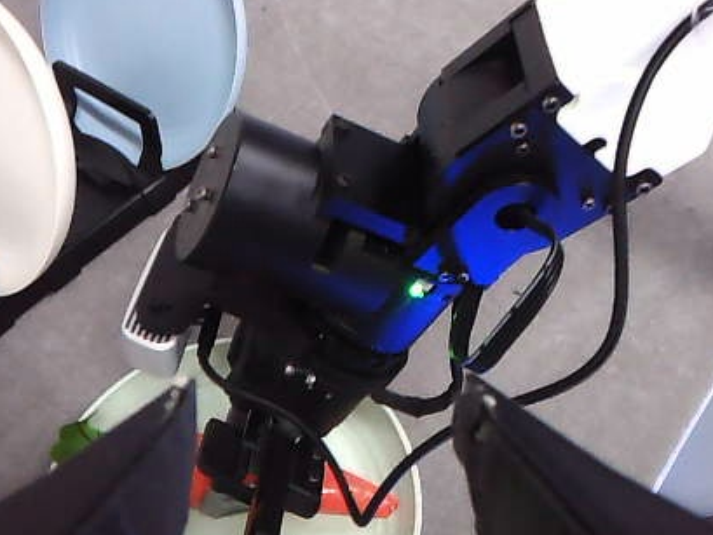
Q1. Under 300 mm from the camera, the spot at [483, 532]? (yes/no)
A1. Yes.

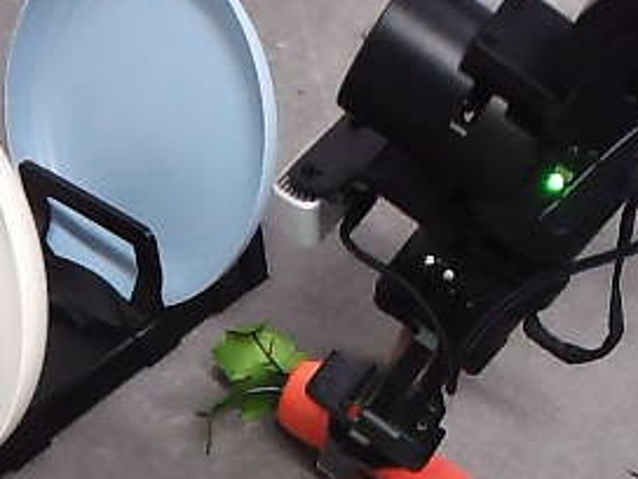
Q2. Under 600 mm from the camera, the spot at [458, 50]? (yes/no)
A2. Yes.

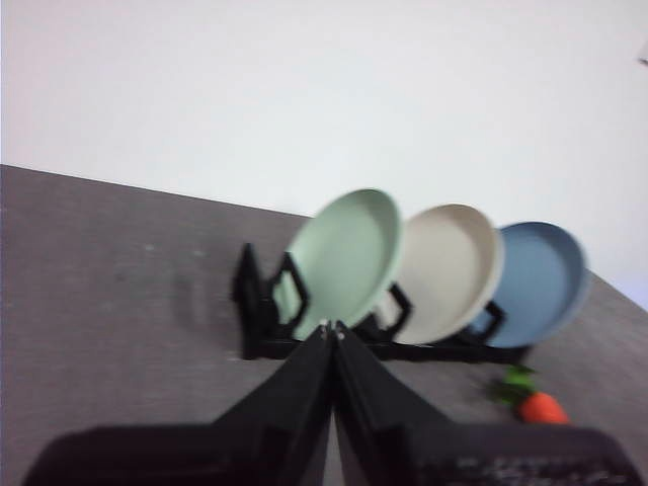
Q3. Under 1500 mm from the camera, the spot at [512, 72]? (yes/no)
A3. Yes.

